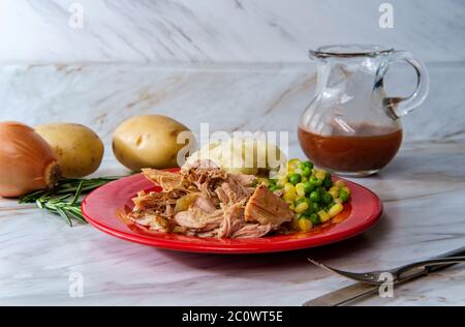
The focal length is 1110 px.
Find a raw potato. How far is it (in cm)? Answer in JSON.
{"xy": [148, 142], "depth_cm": 116.4}
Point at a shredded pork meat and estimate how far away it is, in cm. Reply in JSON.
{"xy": [209, 204], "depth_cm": 93.8}
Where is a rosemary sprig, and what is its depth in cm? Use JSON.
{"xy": [66, 197], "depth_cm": 107.4}
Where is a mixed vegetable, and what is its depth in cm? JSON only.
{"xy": [308, 192], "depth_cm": 98.0}
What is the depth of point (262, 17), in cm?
129.4
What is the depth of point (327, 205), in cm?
98.3
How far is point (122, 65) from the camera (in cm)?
128.9
